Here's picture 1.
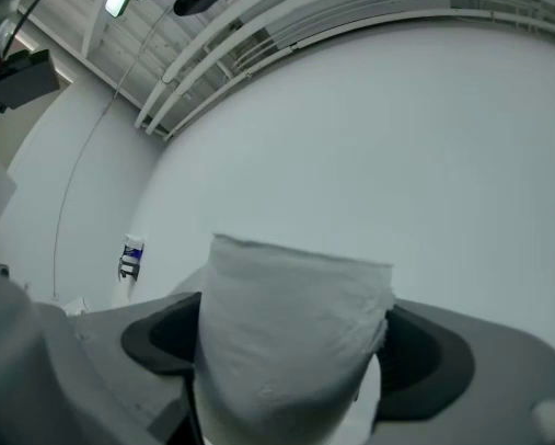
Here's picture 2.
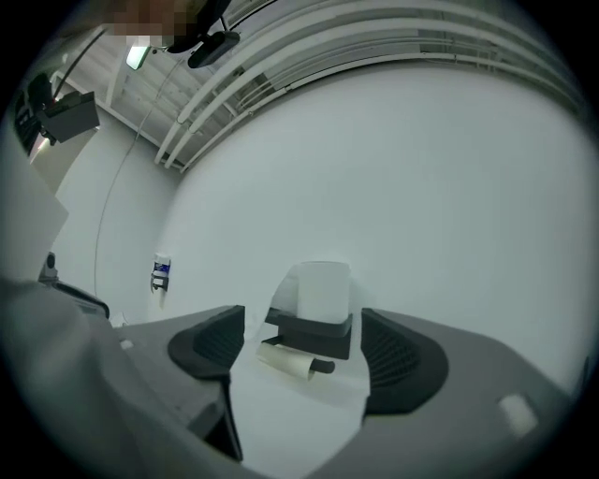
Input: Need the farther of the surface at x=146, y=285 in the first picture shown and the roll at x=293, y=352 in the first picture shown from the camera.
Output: The surface at x=146, y=285 in the first picture shown.
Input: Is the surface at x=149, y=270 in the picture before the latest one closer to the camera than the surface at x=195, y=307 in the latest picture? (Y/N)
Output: N.
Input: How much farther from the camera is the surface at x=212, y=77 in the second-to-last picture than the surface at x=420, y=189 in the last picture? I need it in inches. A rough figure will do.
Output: 47 inches.
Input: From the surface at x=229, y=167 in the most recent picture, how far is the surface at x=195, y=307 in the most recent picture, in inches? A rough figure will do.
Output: About 32 inches.
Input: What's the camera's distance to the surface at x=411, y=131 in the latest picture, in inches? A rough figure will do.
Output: About 12 inches.
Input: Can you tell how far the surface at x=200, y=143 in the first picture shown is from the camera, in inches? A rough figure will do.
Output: About 40 inches.
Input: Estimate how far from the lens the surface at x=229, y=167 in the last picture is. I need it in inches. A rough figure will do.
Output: About 32 inches.
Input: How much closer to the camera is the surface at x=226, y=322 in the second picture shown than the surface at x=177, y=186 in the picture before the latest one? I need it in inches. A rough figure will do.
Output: 33 inches.
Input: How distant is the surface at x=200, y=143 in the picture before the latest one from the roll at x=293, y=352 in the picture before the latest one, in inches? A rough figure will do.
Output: About 49 inches.
